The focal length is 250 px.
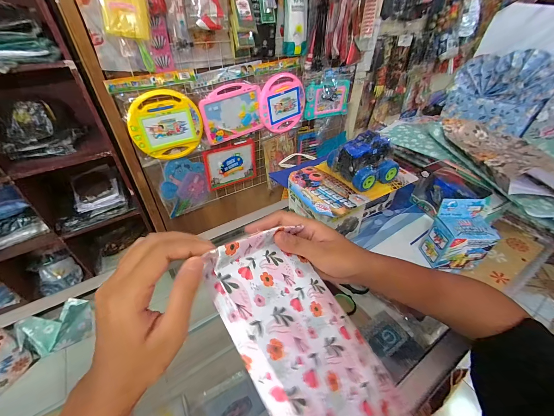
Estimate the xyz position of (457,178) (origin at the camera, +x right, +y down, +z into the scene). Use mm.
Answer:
(349, -57, 477)

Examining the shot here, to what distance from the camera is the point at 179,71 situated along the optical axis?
36.98 inches

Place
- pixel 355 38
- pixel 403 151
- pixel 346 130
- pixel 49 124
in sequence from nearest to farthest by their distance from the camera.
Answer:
pixel 403 151 < pixel 49 124 < pixel 355 38 < pixel 346 130

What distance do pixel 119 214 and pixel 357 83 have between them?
147.8 cm

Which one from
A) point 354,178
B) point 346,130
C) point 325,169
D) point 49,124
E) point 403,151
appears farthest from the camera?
point 346,130

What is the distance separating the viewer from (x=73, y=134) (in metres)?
0.994

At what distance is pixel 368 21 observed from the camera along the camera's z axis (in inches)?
45.62

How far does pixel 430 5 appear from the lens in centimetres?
148.8

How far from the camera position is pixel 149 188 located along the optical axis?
3.811ft

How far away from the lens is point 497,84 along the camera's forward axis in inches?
24.34

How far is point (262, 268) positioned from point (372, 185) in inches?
10.81

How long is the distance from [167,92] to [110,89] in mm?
185

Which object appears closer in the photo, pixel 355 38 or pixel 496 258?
pixel 496 258

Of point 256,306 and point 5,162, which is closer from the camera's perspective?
point 256,306

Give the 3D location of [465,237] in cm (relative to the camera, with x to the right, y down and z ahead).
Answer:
(28.0, 4.4, 36.7)

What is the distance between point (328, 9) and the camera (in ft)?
3.353

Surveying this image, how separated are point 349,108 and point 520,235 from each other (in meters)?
1.284

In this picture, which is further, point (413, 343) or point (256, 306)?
point (413, 343)

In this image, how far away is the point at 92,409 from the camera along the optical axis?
161mm

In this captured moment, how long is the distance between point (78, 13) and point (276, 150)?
91.6 centimetres

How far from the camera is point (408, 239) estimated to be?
48.7 cm

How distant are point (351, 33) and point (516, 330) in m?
1.282

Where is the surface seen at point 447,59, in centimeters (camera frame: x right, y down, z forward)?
(127.2, -110.9, 184.2)
